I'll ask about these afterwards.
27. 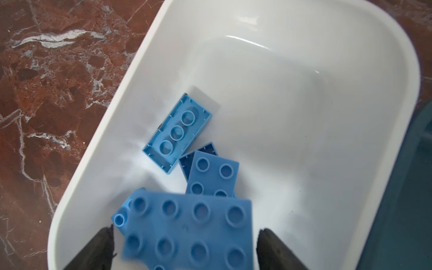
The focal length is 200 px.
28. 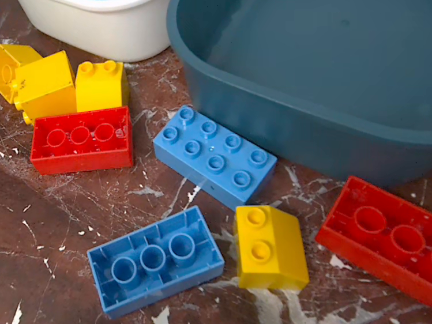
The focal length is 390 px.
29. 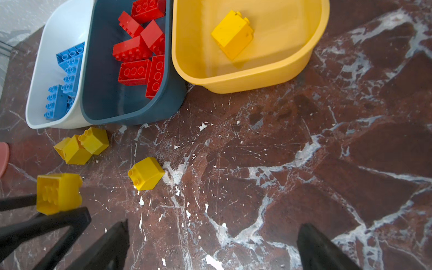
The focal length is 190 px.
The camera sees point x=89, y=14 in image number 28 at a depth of 23.9 cm.
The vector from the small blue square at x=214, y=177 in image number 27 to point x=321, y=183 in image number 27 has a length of 7.6 cm.
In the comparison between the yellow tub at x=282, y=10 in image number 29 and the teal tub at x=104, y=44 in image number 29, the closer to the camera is the yellow tub.
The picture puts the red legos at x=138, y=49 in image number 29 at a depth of 29.9 cm.
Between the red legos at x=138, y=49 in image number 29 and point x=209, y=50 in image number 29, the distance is 12.3 cm.
